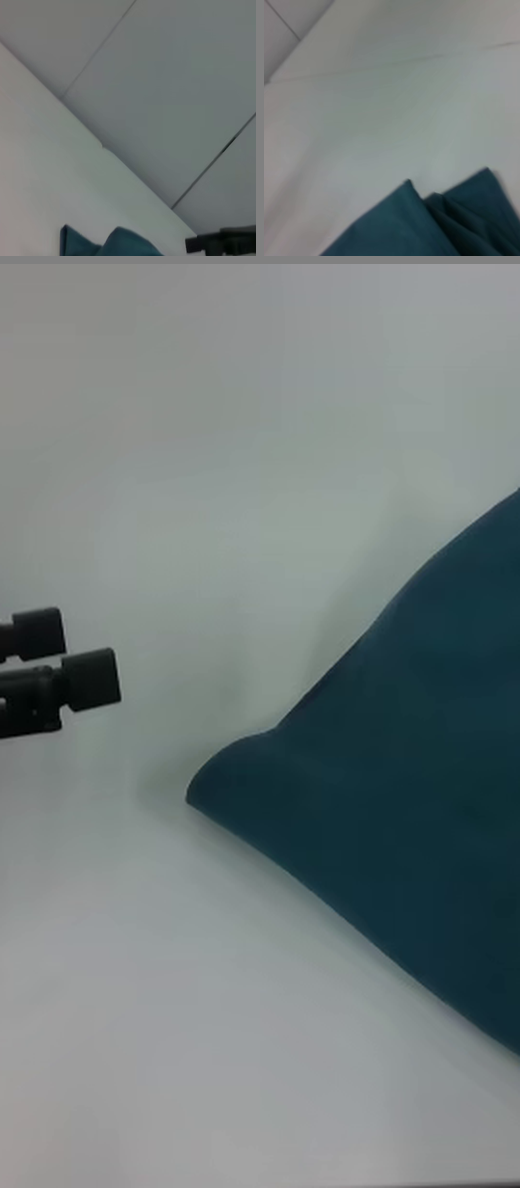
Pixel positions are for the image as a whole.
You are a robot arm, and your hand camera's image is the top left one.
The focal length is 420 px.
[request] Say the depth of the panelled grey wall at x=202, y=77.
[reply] 902 mm, roughly.
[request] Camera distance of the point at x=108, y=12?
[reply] I'd estimate 1007 mm.
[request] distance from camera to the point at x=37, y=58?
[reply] 1069 mm, roughly.
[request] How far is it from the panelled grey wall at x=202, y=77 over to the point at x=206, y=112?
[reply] They're about 77 mm apart.
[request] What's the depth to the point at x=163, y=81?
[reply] 936 mm or so.
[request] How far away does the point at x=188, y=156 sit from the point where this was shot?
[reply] Close to 893 mm.
